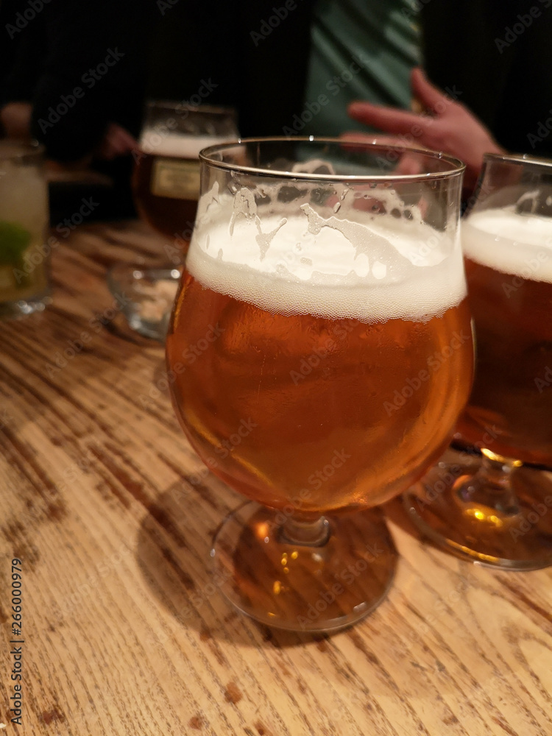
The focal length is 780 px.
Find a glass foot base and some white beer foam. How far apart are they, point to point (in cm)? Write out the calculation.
Glass foot base: pixel (304, 568), depth ≈ 28.5 cm
White beer foam: pixel (330, 266), depth ≈ 22.3 cm
Gap across the image ≈ 10.2 cm
Depth gap = 28.5 − 22.3 = 6.2 cm
Total distance = √(gap across the image² + depth gap²) = √(10.2² + 6.2²) = 11.9 cm
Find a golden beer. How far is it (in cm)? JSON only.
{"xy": [315, 374], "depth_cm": 22.0}
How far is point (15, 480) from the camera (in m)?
0.306
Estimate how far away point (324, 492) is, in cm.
23.8
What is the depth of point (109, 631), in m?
0.247
